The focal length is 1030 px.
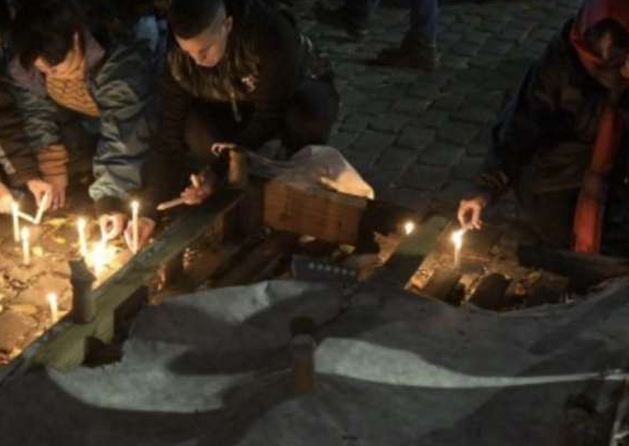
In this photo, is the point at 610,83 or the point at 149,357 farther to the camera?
the point at 610,83

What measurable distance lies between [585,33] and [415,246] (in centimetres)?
121

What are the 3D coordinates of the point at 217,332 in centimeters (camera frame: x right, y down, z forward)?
(-30, 34, 318)

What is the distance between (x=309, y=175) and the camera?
15.9 ft

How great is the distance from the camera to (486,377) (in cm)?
288

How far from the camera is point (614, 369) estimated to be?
2.87m

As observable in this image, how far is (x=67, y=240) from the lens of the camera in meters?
5.20

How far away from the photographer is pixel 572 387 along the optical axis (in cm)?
281

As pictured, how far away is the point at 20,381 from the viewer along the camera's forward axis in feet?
9.74

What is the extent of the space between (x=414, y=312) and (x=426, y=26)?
502 cm

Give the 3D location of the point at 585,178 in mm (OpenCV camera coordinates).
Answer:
(1242, -202, 4716)

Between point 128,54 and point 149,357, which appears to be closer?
point 149,357

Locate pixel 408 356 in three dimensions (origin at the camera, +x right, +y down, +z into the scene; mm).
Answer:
(272, 385, 2981)

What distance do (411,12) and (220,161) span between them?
3.24m

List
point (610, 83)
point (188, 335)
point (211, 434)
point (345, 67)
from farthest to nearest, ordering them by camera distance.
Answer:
point (345, 67), point (610, 83), point (188, 335), point (211, 434)

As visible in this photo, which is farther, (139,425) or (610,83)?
(610,83)

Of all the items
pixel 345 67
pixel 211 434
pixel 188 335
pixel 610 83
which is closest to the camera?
pixel 211 434

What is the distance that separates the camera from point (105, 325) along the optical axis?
359 centimetres

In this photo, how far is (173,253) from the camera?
13.7 ft

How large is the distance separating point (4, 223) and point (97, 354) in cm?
204

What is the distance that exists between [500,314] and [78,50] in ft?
8.33

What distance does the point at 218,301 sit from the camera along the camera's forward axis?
3262 millimetres

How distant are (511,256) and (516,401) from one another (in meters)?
2.38
